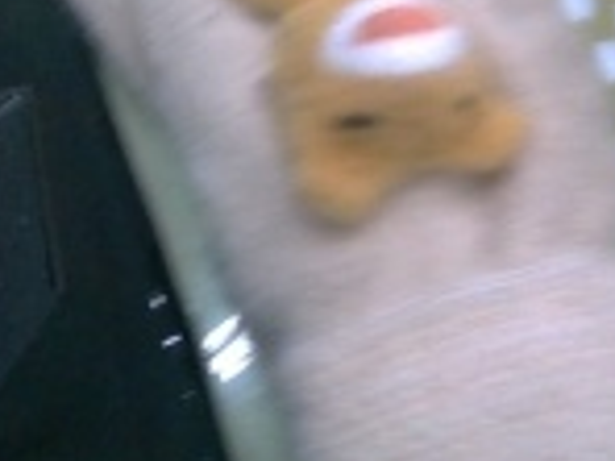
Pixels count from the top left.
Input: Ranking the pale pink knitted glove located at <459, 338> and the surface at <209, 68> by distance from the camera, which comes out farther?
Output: the surface at <209, 68>
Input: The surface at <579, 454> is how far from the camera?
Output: approximately 14.9 cm
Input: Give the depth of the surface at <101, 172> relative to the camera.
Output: approximately 18.7 cm
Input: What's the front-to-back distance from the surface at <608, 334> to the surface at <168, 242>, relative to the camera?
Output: approximately 4.0 cm
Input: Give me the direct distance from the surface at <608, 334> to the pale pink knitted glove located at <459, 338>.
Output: approximately 2.7 cm
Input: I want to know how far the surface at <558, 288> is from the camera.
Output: approximately 15.7 cm
